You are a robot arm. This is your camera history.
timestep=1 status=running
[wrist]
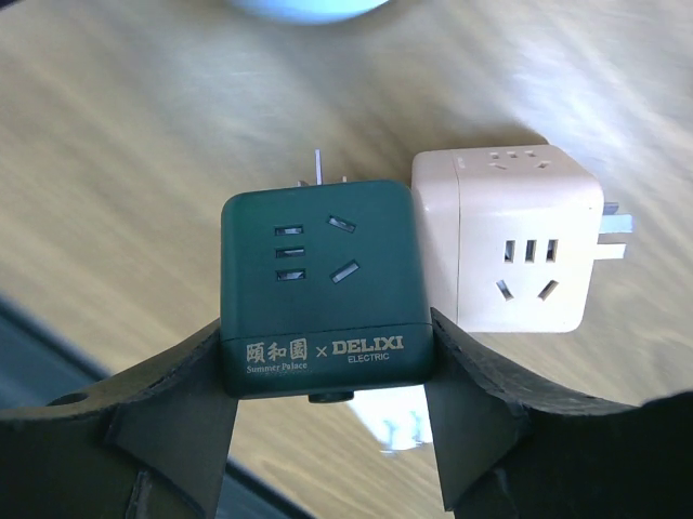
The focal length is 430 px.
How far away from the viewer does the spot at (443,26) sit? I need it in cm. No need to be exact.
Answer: 16 cm
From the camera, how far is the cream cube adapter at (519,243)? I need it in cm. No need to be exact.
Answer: 13 cm
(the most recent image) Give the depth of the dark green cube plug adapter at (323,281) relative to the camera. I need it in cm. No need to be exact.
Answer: 11 cm
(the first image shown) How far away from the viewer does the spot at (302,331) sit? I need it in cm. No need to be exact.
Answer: 11 cm
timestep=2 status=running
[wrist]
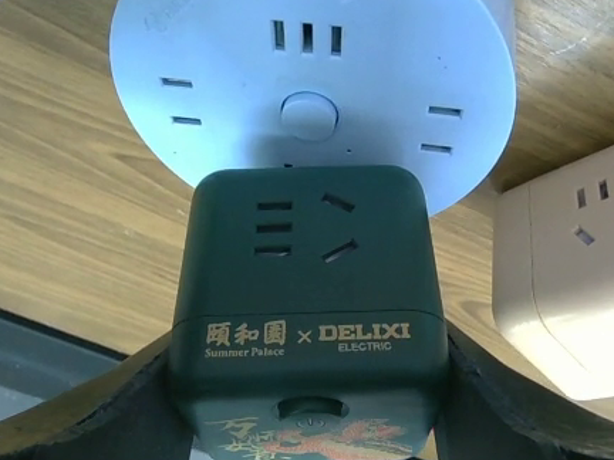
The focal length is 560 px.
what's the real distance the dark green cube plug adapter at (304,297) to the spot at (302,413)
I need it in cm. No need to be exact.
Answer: 2 cm
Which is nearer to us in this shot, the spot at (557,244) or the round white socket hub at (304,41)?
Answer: the round white socket hub at (304,41)
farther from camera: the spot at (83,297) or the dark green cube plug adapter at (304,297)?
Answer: the spot at (83,297)
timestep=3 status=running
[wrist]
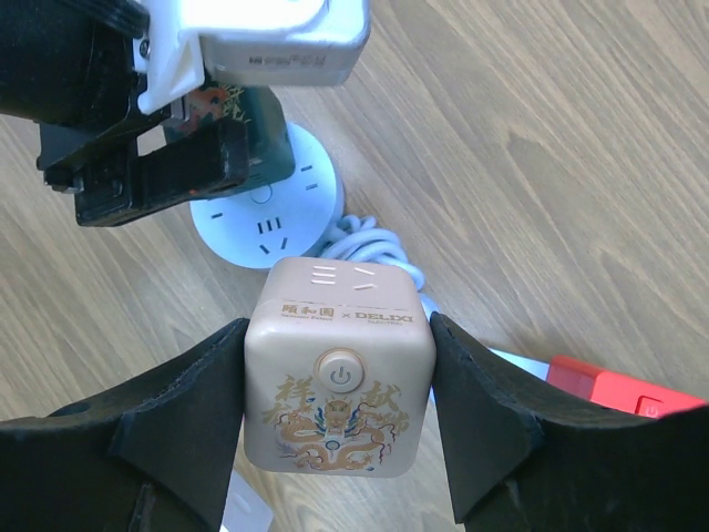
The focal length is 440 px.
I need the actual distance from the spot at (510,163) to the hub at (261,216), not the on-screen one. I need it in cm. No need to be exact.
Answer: 18 cm
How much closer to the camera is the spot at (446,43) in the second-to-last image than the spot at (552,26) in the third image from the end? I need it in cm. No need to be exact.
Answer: 3 cm
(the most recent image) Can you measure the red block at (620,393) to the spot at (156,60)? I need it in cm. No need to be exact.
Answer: 25 cm
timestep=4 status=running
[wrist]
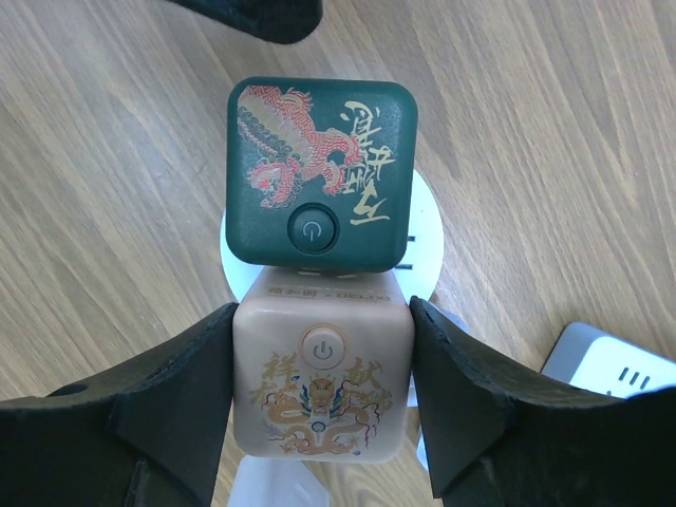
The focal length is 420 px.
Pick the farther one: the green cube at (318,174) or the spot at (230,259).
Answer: the spot at (230,259)
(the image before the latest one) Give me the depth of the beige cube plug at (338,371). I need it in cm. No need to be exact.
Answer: 12 cm
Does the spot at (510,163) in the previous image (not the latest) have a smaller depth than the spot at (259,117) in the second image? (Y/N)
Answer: N
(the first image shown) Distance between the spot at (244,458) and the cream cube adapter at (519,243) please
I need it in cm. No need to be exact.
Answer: 25 cm
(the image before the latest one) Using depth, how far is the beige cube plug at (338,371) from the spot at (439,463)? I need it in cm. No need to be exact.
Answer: 22 cm
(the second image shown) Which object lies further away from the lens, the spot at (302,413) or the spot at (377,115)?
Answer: the spot at (377,115)
